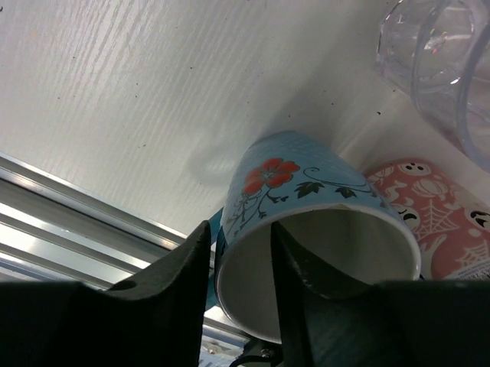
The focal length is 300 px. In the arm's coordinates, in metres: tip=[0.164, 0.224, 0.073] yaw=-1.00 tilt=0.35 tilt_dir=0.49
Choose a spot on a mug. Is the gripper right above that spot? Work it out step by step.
Mug: at (289, 181)
Spot straight below the gripper: (237, 167)
Gap right in the picture ~ 0.019 m
Gap up in the picture ~ 0.034 m (as if seen from straight overhead; perspective puts the point's pixel below the landing spot)
Picture right, in the arm's axes = (cos(yaw), sin(yaw)) = (cos(-1.00), sin(-1.00)) = (0.540, -0.841)
Picture up, in the arm's axes = (-sin(yaw), cos(yaw)) = (0.841, 0.540)
Move = gap right * picture right + gap up * picture up = 0.019 * (0.540, -0.841) + 0.034 * (0.841, 0.540) = (0.039, 0.002) m
Goal = tip + move = (0.164, 0.224) + (0.039, 0.002) = (0.203, 0.226) m
Distance to move = sqrt(0.039**2 + 0.002**2) = 0.039 m
Lined up (within 0.02 m)? 0.039 >= 0.02, so no
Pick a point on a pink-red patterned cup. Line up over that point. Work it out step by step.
Pink-red patterned cup: at (448, 219)
Spot straight below the gripper: (237, 167)
Gap right in the picture ~ 0.105 m
Gap up in the picture ~ 0.002 m
Picture right, in the arm's axes = (cos(yaw), sin(yaw)) = (cos(-1.00), sin(-1.00)) = (0.540, -0.841)
Picture up, in the arm's axes = (-sin(yaw), cos(yaw)) = (0.841, 0.540)
Move = gap right * picture right + gap up * picture up = 0.105 * (0.540, -0.841) + 0.002 * (0.841, 0.540) = (0.058, -0.087) m
Goal = tip + move = (0.164, 0.224) + (0.058, -0.087) = (0.222, 0.137) m
Distance to move = sqrt(0.058**2 + (-0.087)**2) = 0.105 m
Lined up before moving (within 0.02 m)? 0.105 >= 0.02, so no
